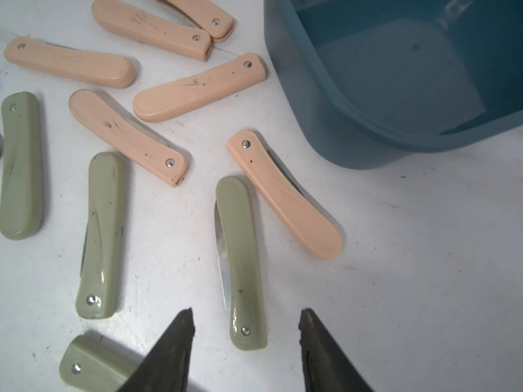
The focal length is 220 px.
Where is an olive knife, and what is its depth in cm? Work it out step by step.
Location: (241, 257)
Endpoints: (219, 265), (259, 260)
Span in the image = √((259 − 219)² + (265 − 260)²) = 40 px
Actual span ≈ 2.5 cm
Depth = focal length × actual span / span in the image = 220 × 2.5 / 40 = 13.8 cm
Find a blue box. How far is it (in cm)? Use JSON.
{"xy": [416, 84], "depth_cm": 16.6}
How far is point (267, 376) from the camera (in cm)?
13.1
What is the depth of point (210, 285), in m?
0.14
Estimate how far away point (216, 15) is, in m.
0.17
